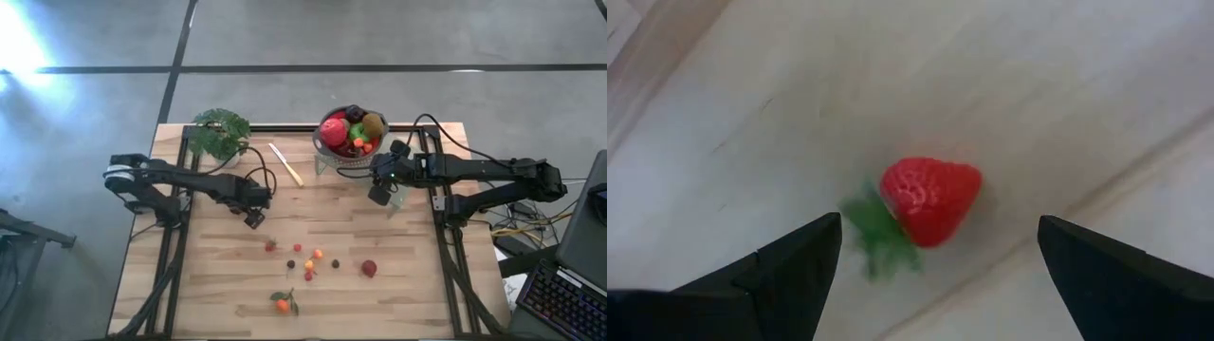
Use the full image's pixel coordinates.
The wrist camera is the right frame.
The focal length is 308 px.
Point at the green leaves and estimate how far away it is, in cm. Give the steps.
Position in the image: (877, 227)
Edges: (862, 187), (896, 271)
Size in the image = √((896 - 862)² + (271 - 187)²) = 91 px
Physical size ≈ 3.9 cm
Distance = focal length · physical size / size in the image = 308 · 3.9 / 91 = 13.2 cm
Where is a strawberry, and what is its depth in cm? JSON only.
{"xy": [928, 198], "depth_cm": 9.8}
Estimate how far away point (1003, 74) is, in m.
0.106
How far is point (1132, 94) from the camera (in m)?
0.102
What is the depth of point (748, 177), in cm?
12.8
